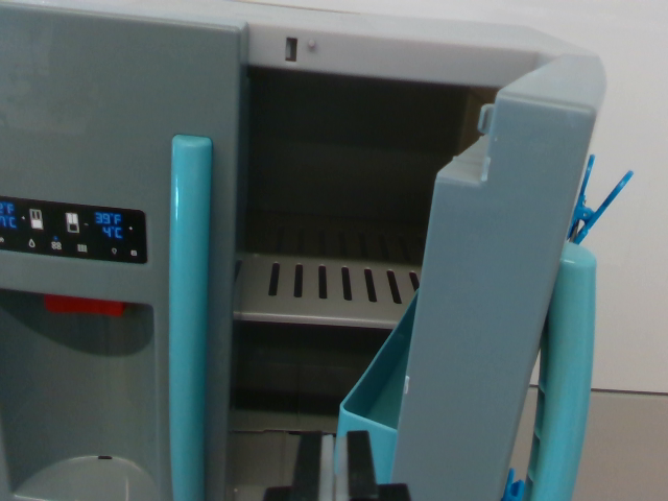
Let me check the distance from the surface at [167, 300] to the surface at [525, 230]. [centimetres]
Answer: It's about 17.8cm.
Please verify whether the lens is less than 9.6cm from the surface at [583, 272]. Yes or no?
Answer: no
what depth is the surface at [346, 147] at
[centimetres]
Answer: 49.7cm, roughly.
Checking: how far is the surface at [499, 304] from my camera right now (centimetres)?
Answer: I'd estimate 19.6cm.
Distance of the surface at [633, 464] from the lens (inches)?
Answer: The depth is 26.7in.
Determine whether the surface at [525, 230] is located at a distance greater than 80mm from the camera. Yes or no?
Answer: yes
